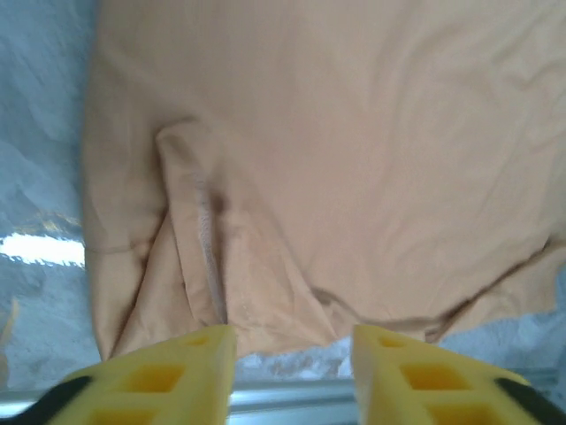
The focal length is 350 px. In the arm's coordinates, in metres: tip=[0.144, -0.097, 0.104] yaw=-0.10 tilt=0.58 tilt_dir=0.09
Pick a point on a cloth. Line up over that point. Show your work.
Cloth: at (307, 168)
Spot straight below the gripper: (184, 229)
Gap right in the picture ≈ 0.073 m
Gap up in the picture ≈ 0.021 m
Picture right, in the arm's axes = (cos(yaw), sin(yaw)) = (cos(-0.10), sin(-0.10)) = (0.995, -0.100)
Picture up, in the arm's axes = (-sin(yaw), cos(yaw)) = (0.100, 0.995)
Move = gap right · picture right + gap up · picture up = 0.073 · (0.995, -0.100) + 0.021 · (0.100, 0.995) = (0.075, 0.014) m
Goal = tip + move = (0.144, -0.097) + (0.075, 0.014) = (0.219, -0.083) m
Length of the move = √(0.075² + 0.014²) = 0.076 m
Lined up already (within 0.02 m)? 0.076 ≥ 0.02, so no
